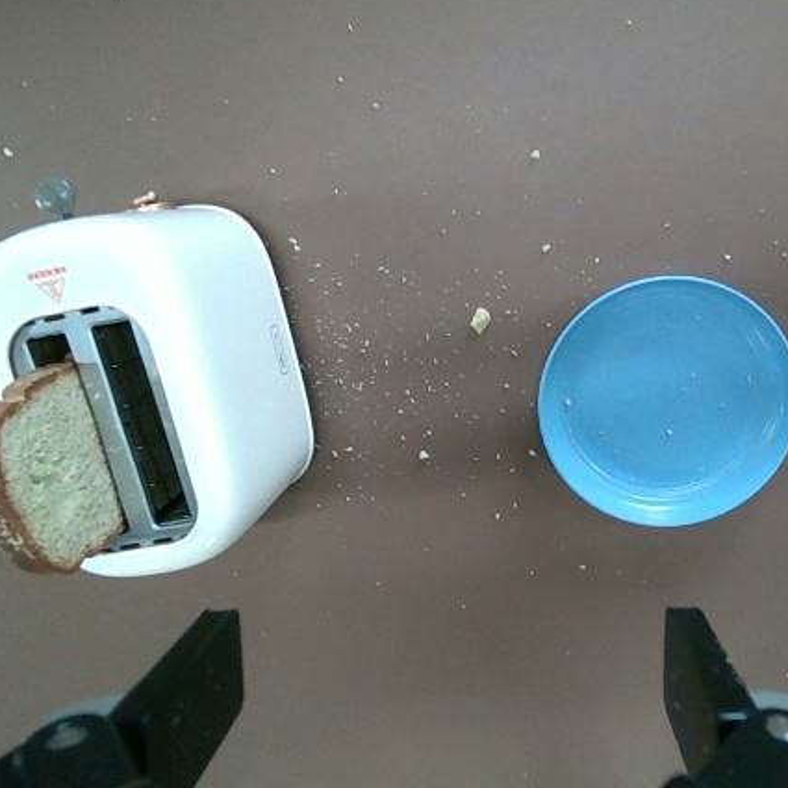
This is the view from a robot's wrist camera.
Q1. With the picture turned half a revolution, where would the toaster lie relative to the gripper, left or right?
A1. right

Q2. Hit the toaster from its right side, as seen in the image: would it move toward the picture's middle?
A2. no

